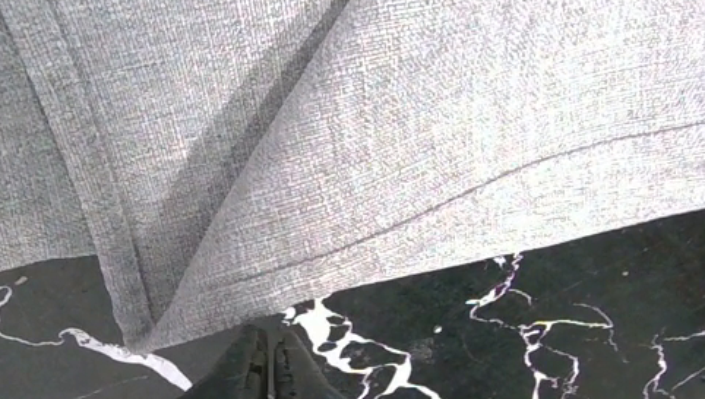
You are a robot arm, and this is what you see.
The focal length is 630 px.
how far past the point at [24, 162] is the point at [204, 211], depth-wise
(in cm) 2.3 cm
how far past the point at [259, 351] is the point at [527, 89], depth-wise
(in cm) 4.1 cm
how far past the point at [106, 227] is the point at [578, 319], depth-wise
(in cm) 9.3 cm
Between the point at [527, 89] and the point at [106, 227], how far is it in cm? 10.8 cm
